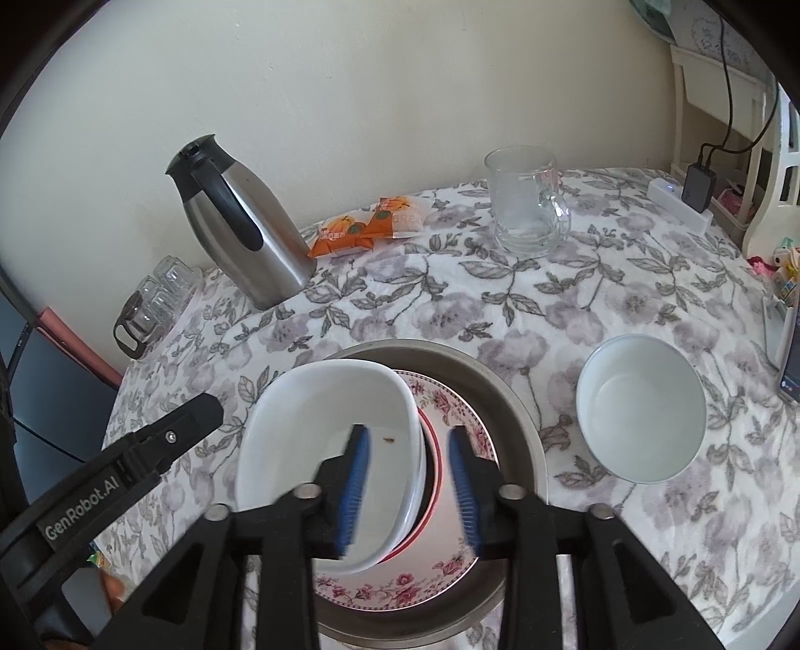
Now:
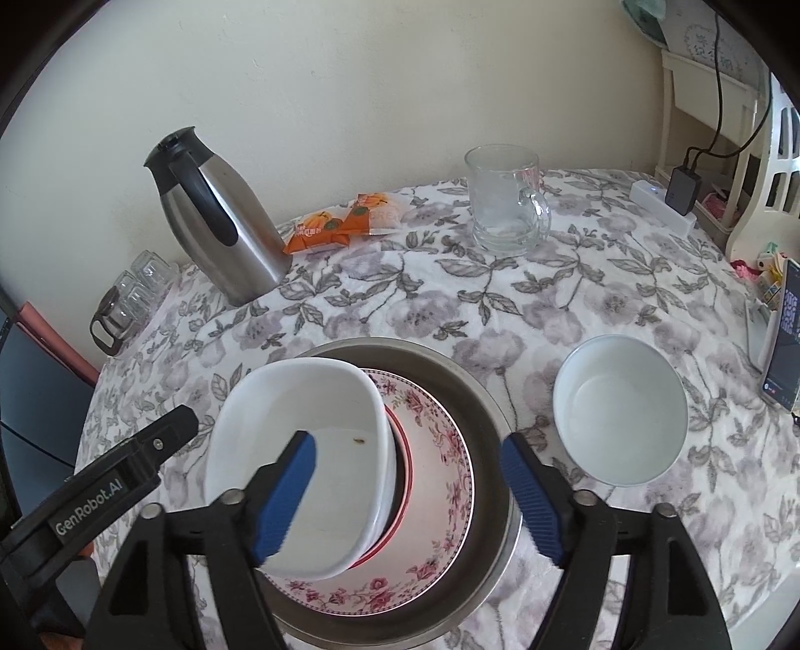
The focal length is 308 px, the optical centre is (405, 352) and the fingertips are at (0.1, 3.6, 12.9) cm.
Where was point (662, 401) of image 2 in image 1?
[681, 400]
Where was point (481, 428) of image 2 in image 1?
[507, 427]
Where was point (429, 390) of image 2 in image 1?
[457, 390]
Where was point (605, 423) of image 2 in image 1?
[626, 422]
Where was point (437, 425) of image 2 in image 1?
[464, 424]
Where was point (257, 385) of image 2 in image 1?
[289, 386]
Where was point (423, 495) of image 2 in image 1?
[451, 493]
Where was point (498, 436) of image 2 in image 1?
[524, 435]
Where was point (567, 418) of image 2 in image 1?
[590, 417]
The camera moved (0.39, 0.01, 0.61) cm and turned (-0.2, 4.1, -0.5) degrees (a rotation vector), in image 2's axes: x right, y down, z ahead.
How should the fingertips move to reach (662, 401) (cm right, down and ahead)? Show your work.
Match in image 1: (681, 400)
Lens distortion: too large to triangulate
Estimated depth ≈ 17.2 cm
Right of the camera ≈ 19.6 cm
Down from the camera ≈ 3.7 cm
From the fingertips = (right, down, depth) − fingertips = (19.6, 3.7, 17.2) − (0.1, 3.6, 12.9) = (19.5, 0.1, 4.3) cm
Between the fingers? no
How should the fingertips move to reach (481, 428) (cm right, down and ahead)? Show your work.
Match in image 1: (507, 427)
Lens distortion: small
Without the rotation = (507, 427) rotated by (0.2, -4.1, 0.5) degrees = (482, 425)
Parallax in y = 425 − 428 = -3 px, too small to triangulate
Estimated depth ≈ 19.0 cm
Right of the camera ≈ 4.9 cm
Down from the camera ≈ 4.9 cm
From the fingertips = (right, down, depth) − fingertips = (4.9, 4.9, 19.0) − (0.1, 3.6, 12.9) = (4.8, 1.3, 6.1) cm
Between the fingers? no
